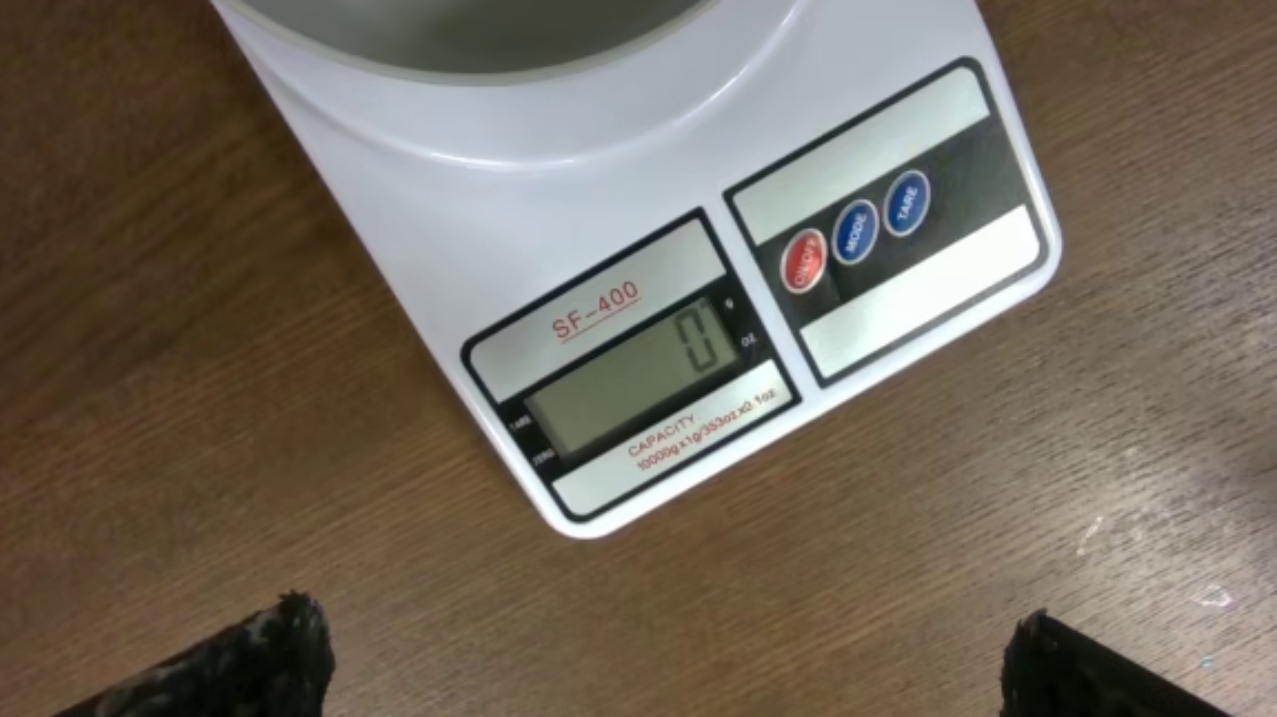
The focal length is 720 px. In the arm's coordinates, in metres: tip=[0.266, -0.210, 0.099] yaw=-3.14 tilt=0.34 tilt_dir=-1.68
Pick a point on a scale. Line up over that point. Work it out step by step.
Scale: at (691, 194)
Spot straight below the gripper: (662, 482)
Gap right in the picture ≈ 0.005 m
Gap up in the picture ≈ 0.072 m
Picture right, in the arm's axes = (cos(yaw), sin(yaw)) = (cos(-3.14), sin(-3.14)) = (-1.000, -0.002)
Picture up, in the arm's axes = (-sin(yaw), cos(yaw)) = (0.002, -1.000)
Move = gap right × picture right + gap up × picture up = 0.005 × (-1.000, -0.002) + 0.072 × (0.002, -1.000) = (-0.005, -0.072) m
New position = tip + move = (0.266, -0.210) + (-0.005, -0.072) = (0.261, -0.282) m
Distance to move = √((-0.005)² + (-0.072)²) = 0.072 m
Lined up before the move (within 0.02 m)? 0.072 ≥ 0.02, so no
